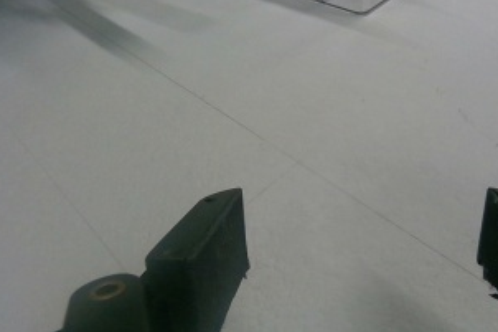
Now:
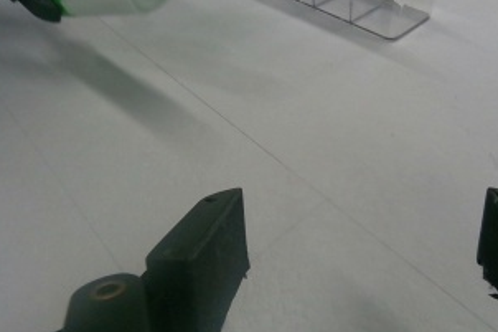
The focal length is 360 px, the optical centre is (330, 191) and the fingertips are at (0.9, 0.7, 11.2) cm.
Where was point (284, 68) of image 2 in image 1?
[257, 48]
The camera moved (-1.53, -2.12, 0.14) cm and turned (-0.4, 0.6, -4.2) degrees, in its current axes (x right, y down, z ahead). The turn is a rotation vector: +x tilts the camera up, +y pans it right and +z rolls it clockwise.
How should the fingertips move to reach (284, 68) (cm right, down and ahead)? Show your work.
Match in image 1: (257, 48)
Lens distortion: small
With the camera's turn undone = (257, 48) rotated by (0.4, -0.6, 4.2) degrees = (264, 40)
Shift in y = 40 − 68 = -28 px
Pixels from centre = 40 − 191 = -151 px
Depth = (focal length × move down − pixels from centre × move ahead) / shift = (360 × (-2.12) − (-151) × 0.14) / (-28) = (-763.2 − (-21.14)) / (-28) = -742.06 / (-28) = 26.5 cm
Right of the camera = (x − centre x) × depth / focal length = (284 − 330) × 26.5 / 360 = -3.4 cm
Down from the camera = (y − centre y) × depth / focal length = (68 − 191) × 26.5 / 360 = -9.1 cm
Offset = (right, down, depth) − fingertips = (-3.4, -9.1, 26.5) − (0.9, 0.7, 11.2) = (-4.3, -9.8, 15.3) cm
If I closed now, would that point be between the fingertips? no
